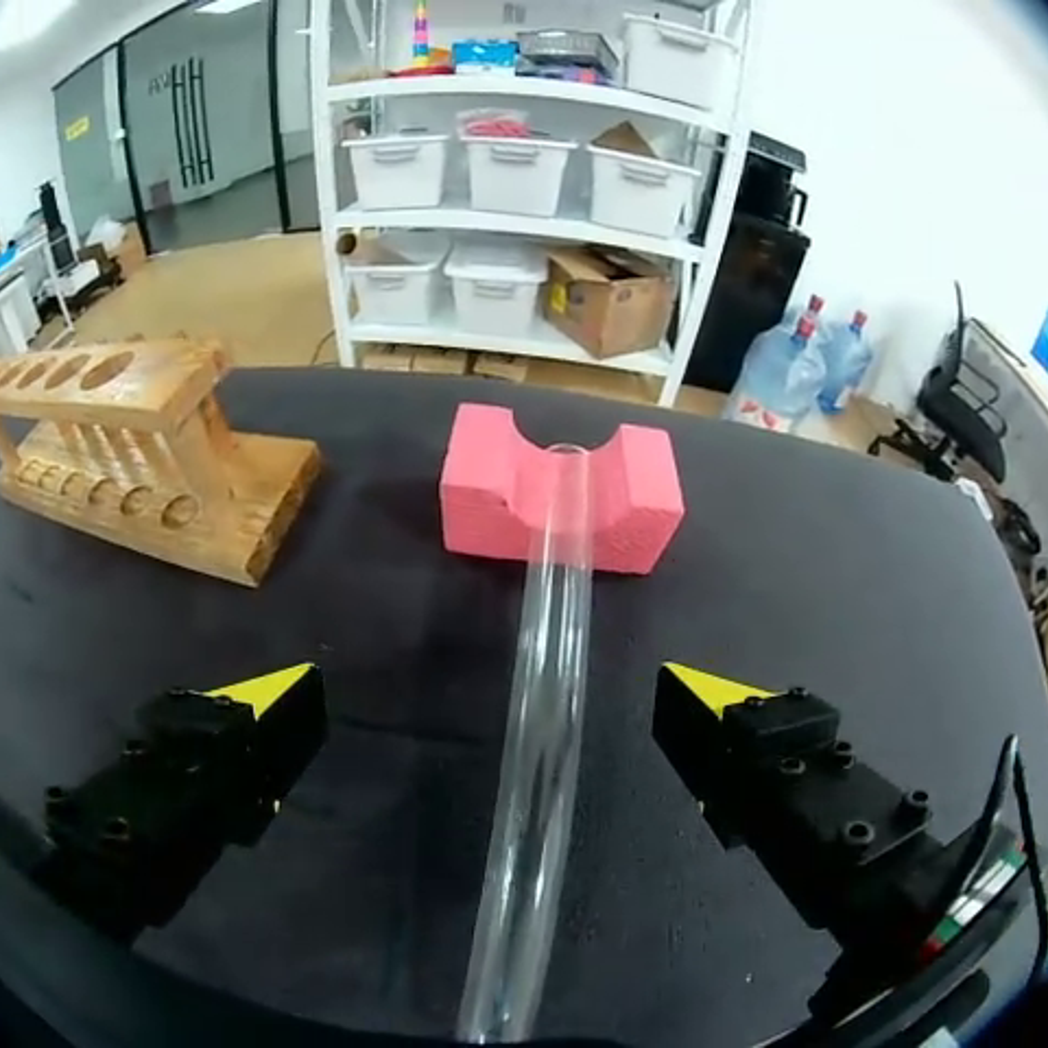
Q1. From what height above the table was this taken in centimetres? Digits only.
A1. 14.4

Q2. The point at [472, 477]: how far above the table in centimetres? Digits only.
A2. 3.6

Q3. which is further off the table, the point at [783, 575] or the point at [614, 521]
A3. point at [614, 521]

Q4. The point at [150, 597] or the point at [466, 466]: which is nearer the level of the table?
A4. point at [150, 597]

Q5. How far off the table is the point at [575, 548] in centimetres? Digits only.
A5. 2.6

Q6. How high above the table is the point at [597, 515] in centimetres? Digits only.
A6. 2.6

